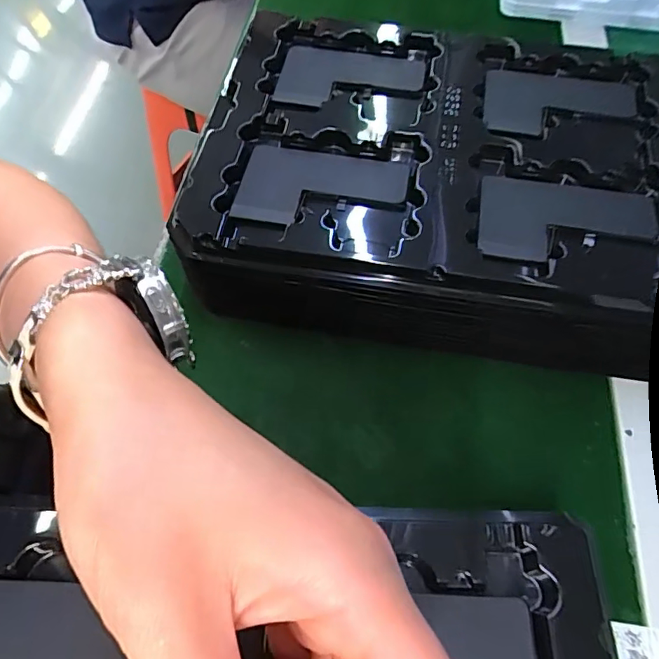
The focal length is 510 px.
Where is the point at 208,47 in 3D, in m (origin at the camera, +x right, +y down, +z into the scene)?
(-0.173, -0.403, 0.735)

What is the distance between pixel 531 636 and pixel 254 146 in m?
0.29

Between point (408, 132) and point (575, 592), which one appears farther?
point (408, 132)

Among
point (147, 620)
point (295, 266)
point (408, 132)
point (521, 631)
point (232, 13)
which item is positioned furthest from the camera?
point (232, 13)

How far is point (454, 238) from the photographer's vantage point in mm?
274

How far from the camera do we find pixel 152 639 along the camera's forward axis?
4.07 inches

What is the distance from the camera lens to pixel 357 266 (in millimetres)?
268

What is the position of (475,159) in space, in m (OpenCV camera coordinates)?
(0.087, -0.101, 0.305)

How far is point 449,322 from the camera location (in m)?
0.29

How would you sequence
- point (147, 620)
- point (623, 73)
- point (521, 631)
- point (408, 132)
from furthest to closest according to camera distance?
point (623, 73)
point (408, 132)
point (521, 631)
point (147, 620)

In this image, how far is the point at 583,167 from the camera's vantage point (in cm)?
29.6

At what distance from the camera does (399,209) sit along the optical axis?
0.968 feet

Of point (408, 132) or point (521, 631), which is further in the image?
point (408, 132)

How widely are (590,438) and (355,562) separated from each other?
22.8 cm

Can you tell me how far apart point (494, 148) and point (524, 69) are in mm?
86

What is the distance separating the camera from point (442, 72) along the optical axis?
13.17 inches

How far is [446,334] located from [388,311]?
41 millimetres

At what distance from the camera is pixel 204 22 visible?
29.33 inches

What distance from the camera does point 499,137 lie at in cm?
31.4

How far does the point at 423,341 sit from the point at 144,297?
180 millimetres

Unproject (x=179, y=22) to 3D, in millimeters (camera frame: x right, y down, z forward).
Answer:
(-219, -447, 747)

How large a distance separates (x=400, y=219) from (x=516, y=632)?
20.6 centimetres

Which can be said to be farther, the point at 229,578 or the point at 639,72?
the point at 639,72
